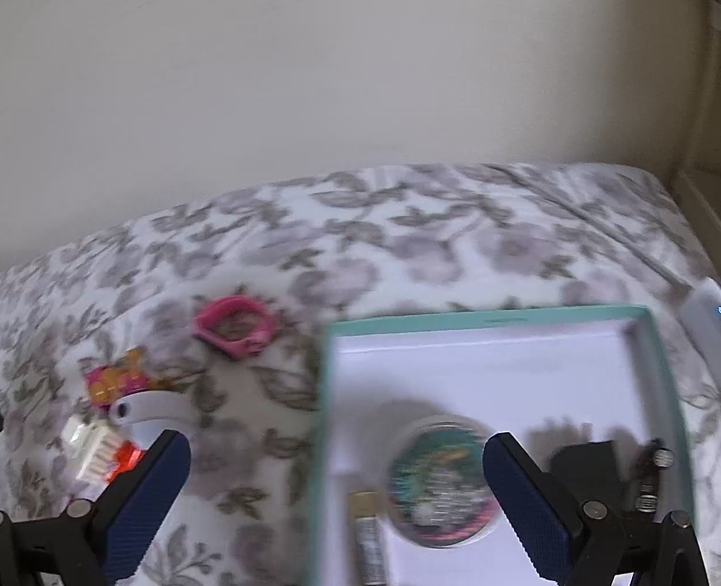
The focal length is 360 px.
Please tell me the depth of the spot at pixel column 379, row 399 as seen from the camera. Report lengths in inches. Roughly 8.5 in from the viewpoint.
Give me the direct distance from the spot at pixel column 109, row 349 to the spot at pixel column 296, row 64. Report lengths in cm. I get 33.3 cm.
